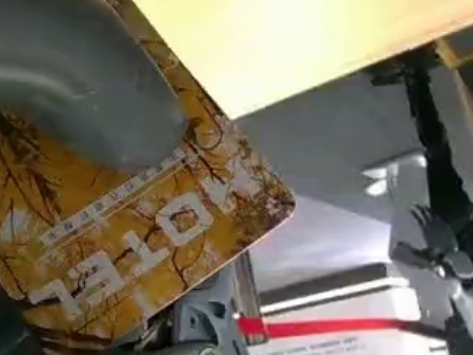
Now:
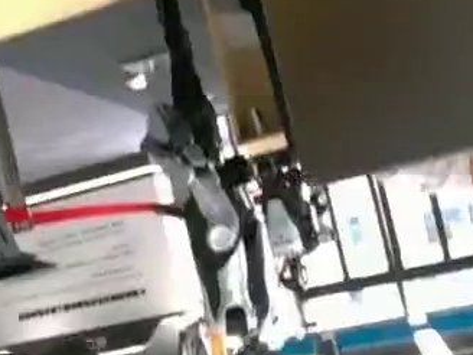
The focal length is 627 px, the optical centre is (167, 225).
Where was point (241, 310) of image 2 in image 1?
out of view
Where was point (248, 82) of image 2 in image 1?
out of view
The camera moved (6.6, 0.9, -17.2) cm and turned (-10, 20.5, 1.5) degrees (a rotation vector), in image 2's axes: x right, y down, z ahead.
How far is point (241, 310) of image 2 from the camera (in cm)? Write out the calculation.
Match in image 1: out of view, so can't triangulate
Depth ≈ 208.4 cm
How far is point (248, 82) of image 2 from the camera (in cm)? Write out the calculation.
Match in image 1: out of view, so can't triangulate
Depth ≈ 271.9 cm
